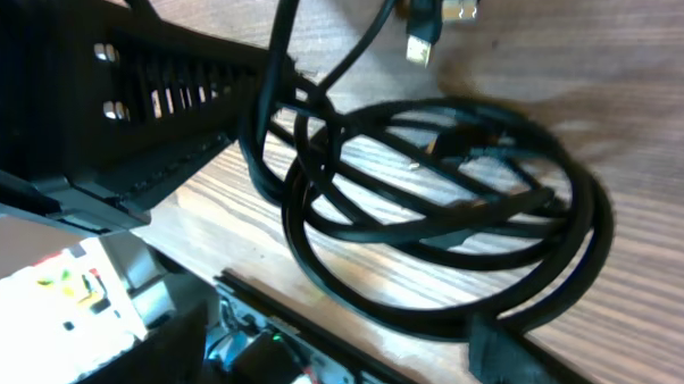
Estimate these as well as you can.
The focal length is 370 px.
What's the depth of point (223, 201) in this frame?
About 0.413m.
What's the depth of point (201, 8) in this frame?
About 0.284m.
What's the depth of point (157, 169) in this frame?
About 0.122m.
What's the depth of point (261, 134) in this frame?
About 0.136m.
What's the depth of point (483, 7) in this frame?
About 0.162m.
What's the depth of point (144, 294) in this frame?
About 2.077m.
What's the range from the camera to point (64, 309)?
About 1.988m.
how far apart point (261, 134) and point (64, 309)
About 2.463m.
